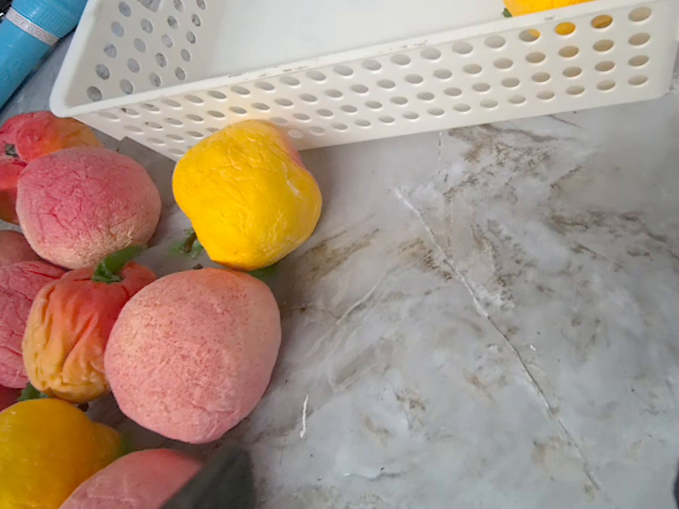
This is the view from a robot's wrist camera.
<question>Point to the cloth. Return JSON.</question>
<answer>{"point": null}</answer>
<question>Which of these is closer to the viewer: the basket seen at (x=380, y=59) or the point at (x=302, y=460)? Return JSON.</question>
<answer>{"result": "basket seen at (x=380, y=59)"}</answer>
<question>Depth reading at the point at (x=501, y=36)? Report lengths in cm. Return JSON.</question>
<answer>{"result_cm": 17.7}</answer>
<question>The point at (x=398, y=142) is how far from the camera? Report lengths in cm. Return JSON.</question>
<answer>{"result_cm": 28.5}</answer>
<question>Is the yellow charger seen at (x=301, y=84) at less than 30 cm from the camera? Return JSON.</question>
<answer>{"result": null}</answer>
